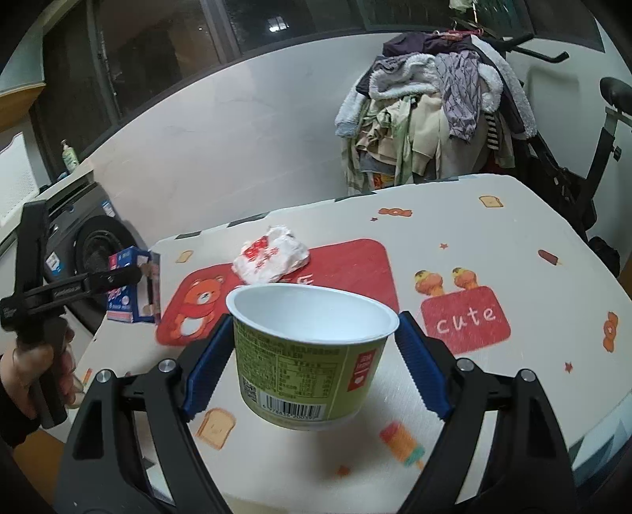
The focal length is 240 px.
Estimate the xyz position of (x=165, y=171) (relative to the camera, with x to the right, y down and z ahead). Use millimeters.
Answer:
(-748, -405, 994)

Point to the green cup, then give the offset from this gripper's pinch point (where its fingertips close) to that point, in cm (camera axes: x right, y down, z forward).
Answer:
[312,356], offset (-0.2, -0.1, -4.9)

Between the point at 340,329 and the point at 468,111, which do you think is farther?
the point at 468,111

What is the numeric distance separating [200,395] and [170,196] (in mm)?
1273

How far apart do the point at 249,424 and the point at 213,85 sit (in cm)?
118.5

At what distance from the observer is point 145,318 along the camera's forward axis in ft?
0.63

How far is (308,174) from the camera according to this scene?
1153mm

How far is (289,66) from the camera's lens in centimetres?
84.6

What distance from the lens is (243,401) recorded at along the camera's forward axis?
0.21 meters

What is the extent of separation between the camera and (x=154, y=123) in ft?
2.77

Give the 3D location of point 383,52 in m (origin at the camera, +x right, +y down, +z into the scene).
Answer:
(0.308, -0.917, 0.800)

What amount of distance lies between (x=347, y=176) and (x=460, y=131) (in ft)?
2.01

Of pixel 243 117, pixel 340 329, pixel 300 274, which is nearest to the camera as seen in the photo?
pixel 340 329

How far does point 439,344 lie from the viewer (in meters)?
0.09

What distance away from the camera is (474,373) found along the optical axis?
0.07 meters

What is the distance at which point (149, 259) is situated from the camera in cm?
20.9

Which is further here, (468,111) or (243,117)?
(243,117)

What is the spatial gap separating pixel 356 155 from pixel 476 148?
1.674 ft
